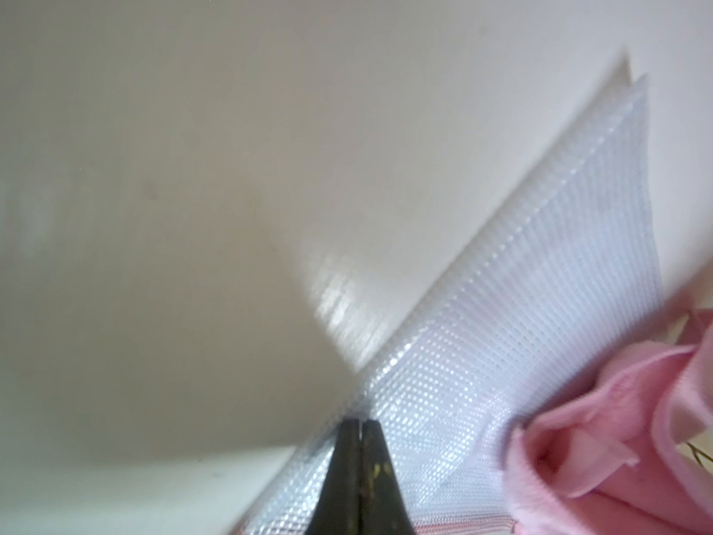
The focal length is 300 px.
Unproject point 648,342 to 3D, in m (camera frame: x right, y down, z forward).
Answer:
(0.148, 0.036, 0.150)

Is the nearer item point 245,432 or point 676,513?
point 245,432

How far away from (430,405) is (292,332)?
6.1 centimetres

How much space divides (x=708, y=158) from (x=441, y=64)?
0.11 m

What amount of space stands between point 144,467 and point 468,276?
3.55 inches

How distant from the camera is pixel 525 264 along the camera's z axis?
85 mm

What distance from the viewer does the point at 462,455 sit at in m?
0.13

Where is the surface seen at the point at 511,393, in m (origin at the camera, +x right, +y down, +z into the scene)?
(0.065, 0.049, 0.124)

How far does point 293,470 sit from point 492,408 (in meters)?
0.08

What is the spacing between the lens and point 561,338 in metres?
0.12

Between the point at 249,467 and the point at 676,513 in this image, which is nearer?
the point at 249,467

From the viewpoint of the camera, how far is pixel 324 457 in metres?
0.09

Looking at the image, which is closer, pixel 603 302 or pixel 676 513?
pixel 603 302

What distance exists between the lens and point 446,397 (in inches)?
4.10

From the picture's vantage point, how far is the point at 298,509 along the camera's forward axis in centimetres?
9.5

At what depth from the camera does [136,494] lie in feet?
0.24

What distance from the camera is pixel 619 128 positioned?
73mm
